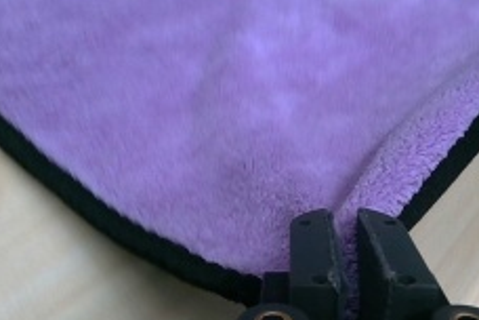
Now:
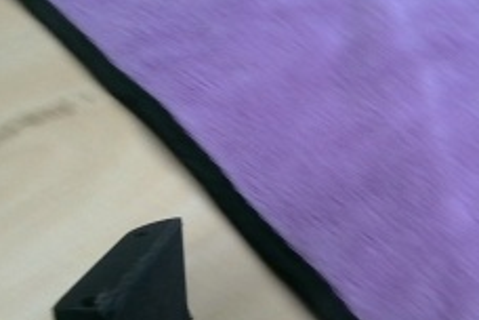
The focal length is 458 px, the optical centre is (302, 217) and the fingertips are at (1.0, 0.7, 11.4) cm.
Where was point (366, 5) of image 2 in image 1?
[230, 43]
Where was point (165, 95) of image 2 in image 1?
[23, 120]
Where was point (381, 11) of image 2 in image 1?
[243, 49]
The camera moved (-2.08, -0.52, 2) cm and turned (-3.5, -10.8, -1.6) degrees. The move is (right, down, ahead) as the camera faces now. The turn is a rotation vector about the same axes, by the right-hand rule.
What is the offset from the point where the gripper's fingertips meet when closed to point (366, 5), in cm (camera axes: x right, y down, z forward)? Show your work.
Same point in image 1: (230, 43)
Lens distortion: small
Without the rotation = (230, 43) rotated by (3.5, 10.8, 1.6) degrees = (322, 11)
Shift in x = 322 − 366 = -44 px
Pixels from centre = 322 − 302 = 20 px
Depth = (focal length × move right − pixels from centre × move ahead) / shift = (458 × (-2.08) − 20 × 2) / (-44) = (-952.64 − 40) / (-44) = -992.64 / (-44) = 22.6 cm
Right of the camera = (x − centre x) × depth / focal length = (366 − 302) × 22.6 / 458 = 3.2 cm
Down from the camera = (y − centre y) × depth / focal length = (5 − 217) × 22.6 / 458 = -10.5 cm
From the fingertips = (right, down, depth) − fingertips = (3.2, -10.5, 22.6) − (1.0, 0.7, 11.4) = (2.2, -11.2, 11.2) cm
If I closed now, would that point be between the fingertips? no
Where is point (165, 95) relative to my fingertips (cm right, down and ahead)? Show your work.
Same point in image 1: (23, 120)
Lens distortion: small
Without the rotation = (23, 120) rotated by (3.5, 10.8, 1.6) degrees = (130, 94)
Shift in x = 130 − 165 = -35 px
Pixels from centre = 130 − 302 = -172 px
Depth = (focal length × move right − pixels from centre × move ahead) / shift = (458 × (-2.08) − (-172) × 2) / (-35) = (-952.64 − (-344)) / (-35) = -608.64 / (-35) = 17.4 cm
Right of the camera = (x − centre x) × depth / focal length = (165 − 302) × 17.4 / 458 = -5.2 cm
Down from the camera = (y − centre y) × depth / focal length = (95 − 217) × 17.4 / 458 = -4.6 cm
From the fingertips = (right, down, depth) − fingertips = (-5.2, -4.6, 17.4) − (1.0, 0.7, 11.4) = (-6.2, -5.3, 6.0) cm
If I closed now, would that point be between the fingertips? no
